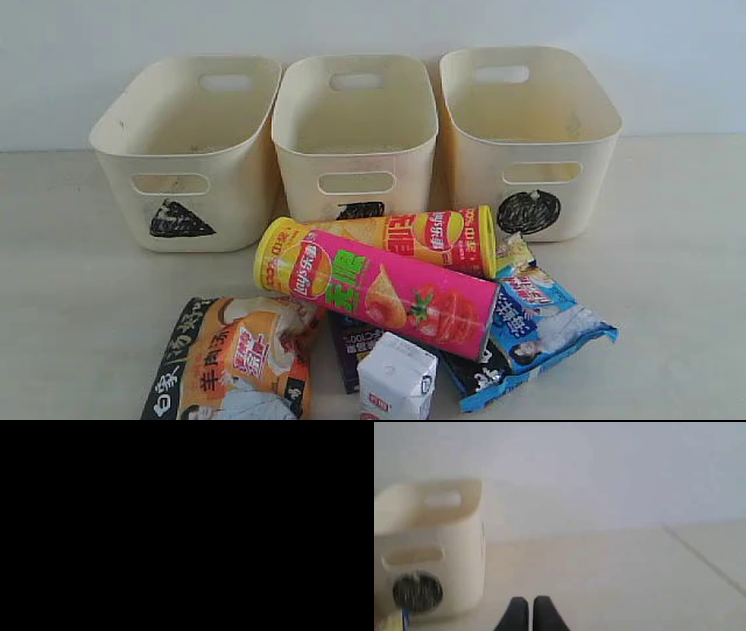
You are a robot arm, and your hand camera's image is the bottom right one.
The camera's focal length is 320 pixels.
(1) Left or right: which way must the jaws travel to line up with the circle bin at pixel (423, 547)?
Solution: left
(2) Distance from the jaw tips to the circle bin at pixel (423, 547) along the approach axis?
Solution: About 0.286 m, forward only.
